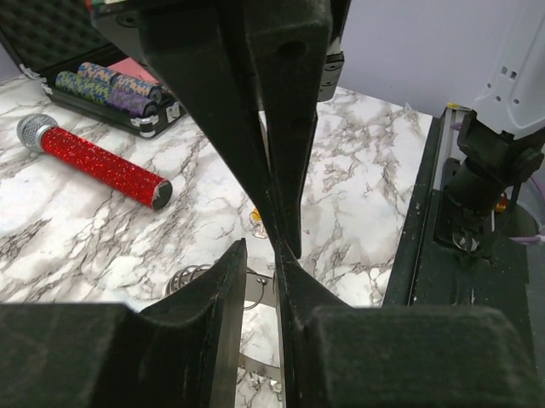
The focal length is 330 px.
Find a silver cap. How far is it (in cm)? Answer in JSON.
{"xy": [32, 125], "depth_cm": 42.6}
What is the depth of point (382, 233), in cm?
42.4
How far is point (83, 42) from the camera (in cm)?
59.2
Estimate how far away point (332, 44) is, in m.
0.12
